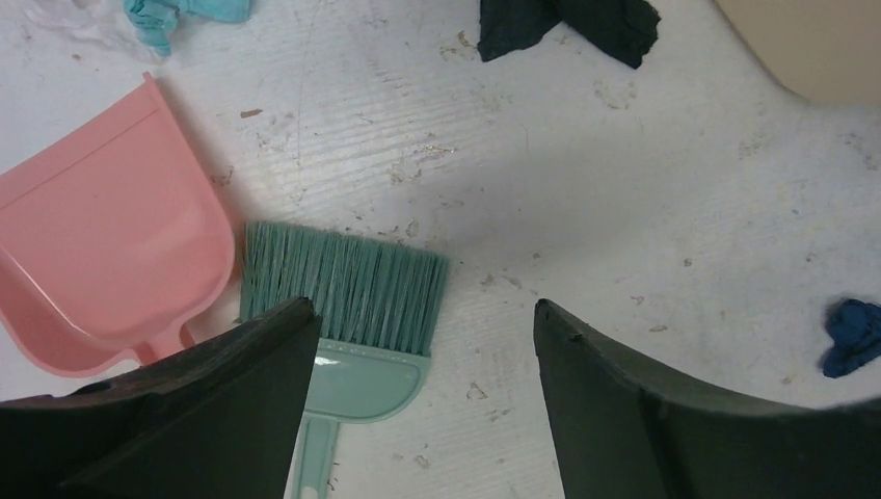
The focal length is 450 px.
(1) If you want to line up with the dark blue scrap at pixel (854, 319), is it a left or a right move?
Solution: right
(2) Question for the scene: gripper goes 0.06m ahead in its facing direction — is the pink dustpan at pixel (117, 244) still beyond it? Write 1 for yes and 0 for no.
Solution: 1
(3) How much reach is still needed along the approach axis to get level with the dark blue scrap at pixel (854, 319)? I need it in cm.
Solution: 6.2cm
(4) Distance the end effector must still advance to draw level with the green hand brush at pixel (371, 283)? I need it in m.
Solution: 0.074m
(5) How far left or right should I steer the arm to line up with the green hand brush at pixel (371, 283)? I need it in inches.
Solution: left: 1.4in
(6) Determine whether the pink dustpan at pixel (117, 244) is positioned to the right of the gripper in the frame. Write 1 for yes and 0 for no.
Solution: 0
